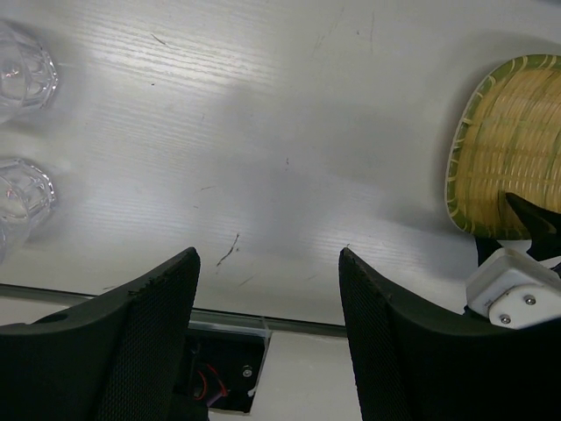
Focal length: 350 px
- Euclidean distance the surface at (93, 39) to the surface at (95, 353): 28.2 centimetres.
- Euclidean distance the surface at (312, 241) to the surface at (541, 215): 20.2 centimetres.
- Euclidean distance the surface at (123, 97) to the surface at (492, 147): 34.2 centimetres.
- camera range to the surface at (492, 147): 33.2 centimetres.
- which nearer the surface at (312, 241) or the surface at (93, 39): The surface at (93, 39).
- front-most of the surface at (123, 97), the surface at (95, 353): The surface at (95, 353).
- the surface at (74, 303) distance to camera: 33.4 centimetres.
